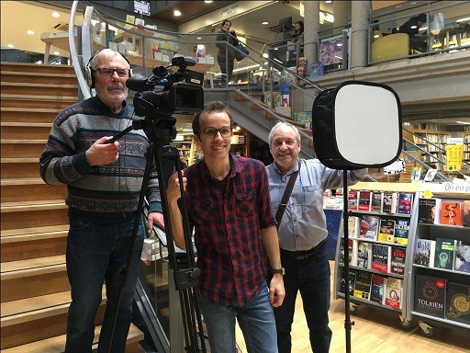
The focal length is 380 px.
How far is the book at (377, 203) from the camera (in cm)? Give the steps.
Edge pixels: (377, 191), (376, 211)
Actual size ≈ 17.5 cm
Size in the image = √((377 - 376)² + (211 - 191)²) = 20 px
Distance from the camera = focal length · actual size / size in the image = 380 · 17.5 / 20 = 332.5 cm
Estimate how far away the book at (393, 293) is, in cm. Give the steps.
Edge pixels: (394, 278), (392, 308)
Actual size ≈ 24.6 cm
Size in the image = √((394 - 392)² + (308 - 278)²) = 30 px
Distance from the camera = focal length · actual size / size in the image = 380 · 24.6 / 30 = 311.6 cm
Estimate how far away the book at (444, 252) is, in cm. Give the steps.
Edge pixels: (445, 239), (445, 269)
Actual size ≈ 23.0 cm
Size in the image = 269 - 239 = 30 px
Distance from the camera = focal length · actual size / size in the image = 380 · 23.0 / 30 = 291.3 cm
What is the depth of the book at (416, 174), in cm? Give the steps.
Edge pixels: (417, 166), (414, 182)
Actual size ≈ 17.2 cm
Size in the image = √((417 - 414)² + (182 - 166)²) = 16 px
Distance from the camera = focal length · actual size / size in the image = 380 · 17.2 / 16 = 408.5 cm
